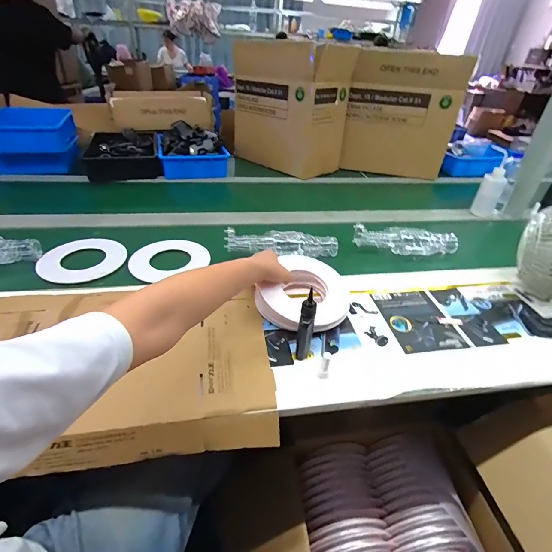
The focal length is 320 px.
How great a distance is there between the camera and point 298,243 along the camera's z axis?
33.66 inches

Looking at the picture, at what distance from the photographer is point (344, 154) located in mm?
1530

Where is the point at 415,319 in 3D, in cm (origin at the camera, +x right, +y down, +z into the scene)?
(30.1, 9.4, 69.6)

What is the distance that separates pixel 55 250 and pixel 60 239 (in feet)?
0.261

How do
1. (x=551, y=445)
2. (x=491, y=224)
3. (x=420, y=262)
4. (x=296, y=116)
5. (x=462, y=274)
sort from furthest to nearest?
(x=296, y=116) → (x=491, y=224) → (x=420, y=262) → (x=462, y=274) → (x=551, y=445)

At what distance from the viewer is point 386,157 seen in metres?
1.496

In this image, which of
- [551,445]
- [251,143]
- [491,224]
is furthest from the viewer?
[251,143]

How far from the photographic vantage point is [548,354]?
0.632m

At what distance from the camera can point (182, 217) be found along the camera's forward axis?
3.324 ft

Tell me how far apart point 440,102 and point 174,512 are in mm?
1583

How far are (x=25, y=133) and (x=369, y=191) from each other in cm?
131.7

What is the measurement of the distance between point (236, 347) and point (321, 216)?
0.605m

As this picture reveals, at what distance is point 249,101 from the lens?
142.5cm

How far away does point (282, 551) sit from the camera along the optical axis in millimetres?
659

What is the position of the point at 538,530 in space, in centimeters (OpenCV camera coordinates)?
(48.1, 46.7, 59.1)

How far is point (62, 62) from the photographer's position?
213.4 cm

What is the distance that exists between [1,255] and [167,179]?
67.4cm

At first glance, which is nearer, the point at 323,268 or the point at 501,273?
the point at 323,268

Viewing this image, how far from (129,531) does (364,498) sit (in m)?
0.505

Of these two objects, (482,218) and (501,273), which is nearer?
(501,273)

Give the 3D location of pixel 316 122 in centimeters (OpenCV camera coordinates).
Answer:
(16.1, -61.3, 129.1)

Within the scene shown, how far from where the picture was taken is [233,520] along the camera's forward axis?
73.9 cm

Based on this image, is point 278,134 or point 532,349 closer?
point 532,349
